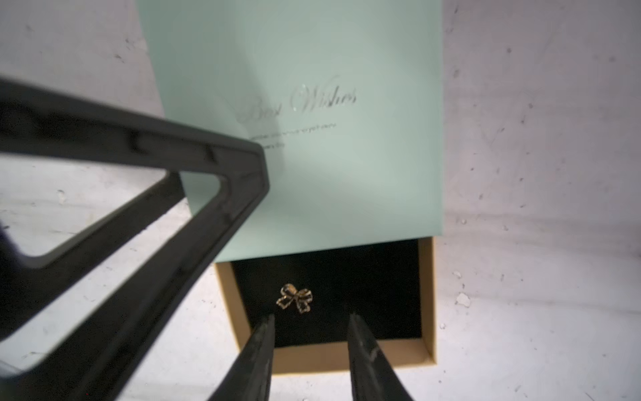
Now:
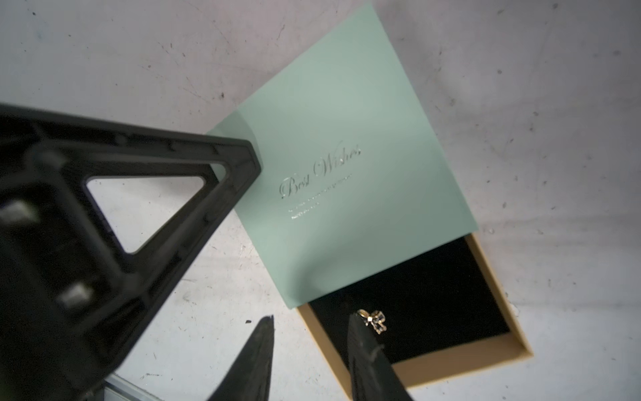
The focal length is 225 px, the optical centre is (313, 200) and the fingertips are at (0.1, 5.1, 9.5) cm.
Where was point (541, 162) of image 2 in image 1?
[523, 158]
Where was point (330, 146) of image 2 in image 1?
[321, 78]
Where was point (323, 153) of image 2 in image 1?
[309, 82]
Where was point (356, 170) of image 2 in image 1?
[342, 121]
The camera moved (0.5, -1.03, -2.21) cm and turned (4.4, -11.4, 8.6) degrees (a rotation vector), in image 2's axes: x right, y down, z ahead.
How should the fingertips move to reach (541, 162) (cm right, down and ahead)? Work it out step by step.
Match in image 1: (523, 158)
Lens distortion: small
Corrected for the turn = (523, 158) rotated by (-4.4, 11.4, -8.6) degrees = (611, 126)
Disparity in x = 611 - 541 = 70 px
Pixels from centre = 611 - 313 = 298 px
Depth = (focal length * move right - pixels from centre * move ahead) / disparity = (225 * 0.5 - 298 * (-2.21)) / 70 = (112.5 - (-658.58)) / 70 = 771.08 / 70 = 11.0 cm
Right of the camera ≈ 11.2 cm
Down from the camera ≈ -1.7 cm
Offset = (right, down, depth) - fingertips = (11.2, -1.7, 11.0) - (0.1, 5.1, 9.5) = (11.1, -6.8, 1.5) cm
If I closed now, would that point be between the fingertips? no
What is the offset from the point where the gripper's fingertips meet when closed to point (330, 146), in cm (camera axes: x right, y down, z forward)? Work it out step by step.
Match in image 1: (321, 78)
Lens distortion: small
Corrected for the turn = (321, 78) rotated by (-4.4, 11.4, -8.6) degrees = (348, 94)
Disparity in y = 94 - 146 = -52 px
Pixels from centre = 94 - 200 = -106 px
Depth = (focal length * move down - pixels from centre * move ahead) / disparity = (225 * (-1.03) - (-106) * (-2.21)) / (-52) = (-231.75 - 234.26) / (-52) = -466.01 / (-52) = 9.0 cm
Right of the camera ≈ 0.7 cm
Down from the camera ≈ -2.0 cm
Offset = (right, down, depth) - fingertips = (0.7, -2.0, 9.0) - (0.1, 5.1, 9.5) = (0.6, -7.1, -0.5) cm
If I closed now, would that point be between the fingertips? no
